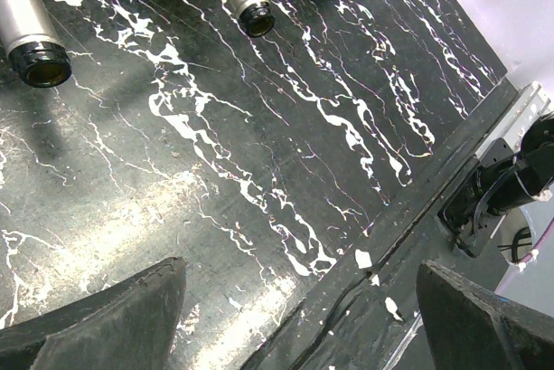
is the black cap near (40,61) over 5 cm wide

no

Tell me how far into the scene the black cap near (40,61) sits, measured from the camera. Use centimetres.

Roughly 20.9 cm from the viewpoint.

